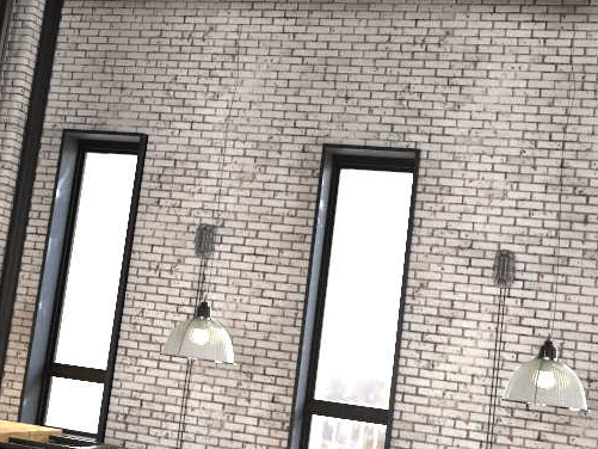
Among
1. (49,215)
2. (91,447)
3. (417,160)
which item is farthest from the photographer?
(49,215)

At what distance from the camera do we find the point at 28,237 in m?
9.38

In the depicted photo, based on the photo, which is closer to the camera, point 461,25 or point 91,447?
point 91,447

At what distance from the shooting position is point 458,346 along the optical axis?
8.26 metres

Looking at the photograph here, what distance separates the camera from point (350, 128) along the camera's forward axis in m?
8.76

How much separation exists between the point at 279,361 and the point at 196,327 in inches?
63.6

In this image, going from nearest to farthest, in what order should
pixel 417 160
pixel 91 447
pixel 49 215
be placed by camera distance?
pixel 91 447
pixel 417 160
pixel 49 215

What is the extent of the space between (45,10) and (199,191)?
233 centimetres

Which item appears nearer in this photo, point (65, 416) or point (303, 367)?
point (303, 367)

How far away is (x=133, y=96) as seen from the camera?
30.7ft

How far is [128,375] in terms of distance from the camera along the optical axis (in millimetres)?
8919

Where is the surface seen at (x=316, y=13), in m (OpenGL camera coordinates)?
(0.15, 1.80, -9.00)

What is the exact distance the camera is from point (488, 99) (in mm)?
8499

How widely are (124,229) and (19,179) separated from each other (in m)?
1.05

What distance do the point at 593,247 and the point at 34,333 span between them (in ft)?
15.4

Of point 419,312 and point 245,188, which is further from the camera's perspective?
point 245,188

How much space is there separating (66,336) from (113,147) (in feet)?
5.77

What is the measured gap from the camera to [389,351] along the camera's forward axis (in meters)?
8.69

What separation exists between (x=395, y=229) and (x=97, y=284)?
273 centimetres

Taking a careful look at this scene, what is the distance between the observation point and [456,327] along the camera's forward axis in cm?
828

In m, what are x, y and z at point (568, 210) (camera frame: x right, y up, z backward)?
(2.05, 0.11, -8.20)

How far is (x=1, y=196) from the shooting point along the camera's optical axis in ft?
30.2

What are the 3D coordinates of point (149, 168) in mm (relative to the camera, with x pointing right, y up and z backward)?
(-1304, 485, -9176)
